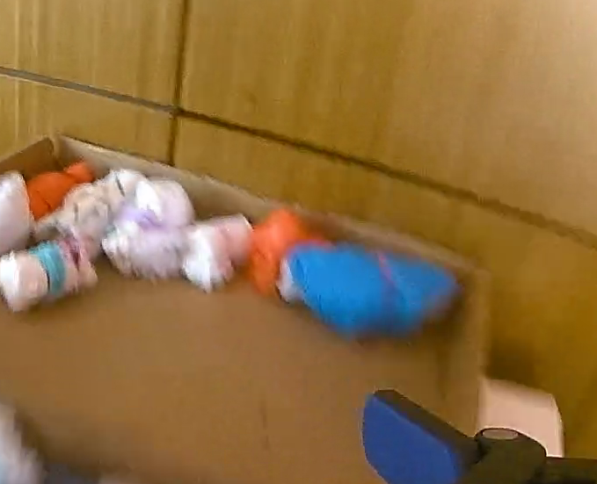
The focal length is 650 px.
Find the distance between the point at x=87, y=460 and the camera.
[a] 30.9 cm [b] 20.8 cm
b
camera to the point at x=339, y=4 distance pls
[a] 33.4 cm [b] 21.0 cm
a
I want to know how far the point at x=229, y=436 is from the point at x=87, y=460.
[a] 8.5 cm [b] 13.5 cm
a
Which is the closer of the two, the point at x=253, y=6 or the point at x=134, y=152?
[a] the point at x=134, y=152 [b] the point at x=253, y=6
b
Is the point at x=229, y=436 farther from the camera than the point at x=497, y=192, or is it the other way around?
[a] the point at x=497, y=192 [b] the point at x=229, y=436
a
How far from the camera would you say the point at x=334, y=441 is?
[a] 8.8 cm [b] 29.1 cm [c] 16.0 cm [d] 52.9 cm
b
